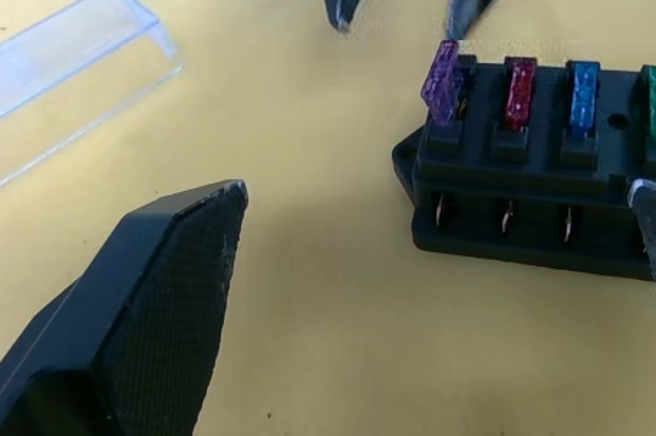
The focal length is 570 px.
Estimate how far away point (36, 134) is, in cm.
19.1
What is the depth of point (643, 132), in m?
0.130
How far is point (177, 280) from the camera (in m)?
0.072
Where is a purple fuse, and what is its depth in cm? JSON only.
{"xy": [441, 85], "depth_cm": 13.5}
